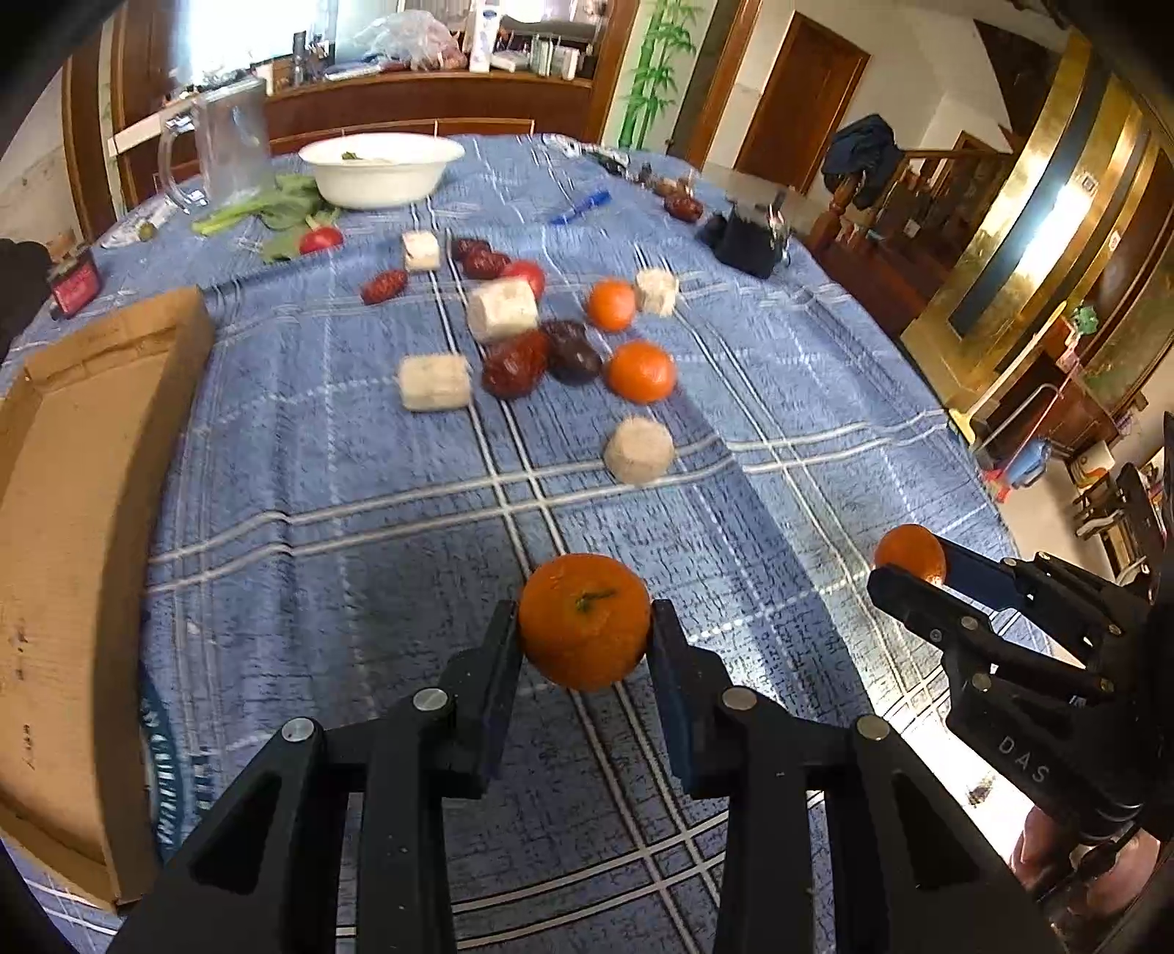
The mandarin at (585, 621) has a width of 3.2cm.
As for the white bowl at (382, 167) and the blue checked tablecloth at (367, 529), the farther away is the white bowl.
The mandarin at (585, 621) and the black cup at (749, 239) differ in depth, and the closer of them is the mandarin.
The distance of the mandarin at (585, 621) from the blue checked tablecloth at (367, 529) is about 10.7cm.
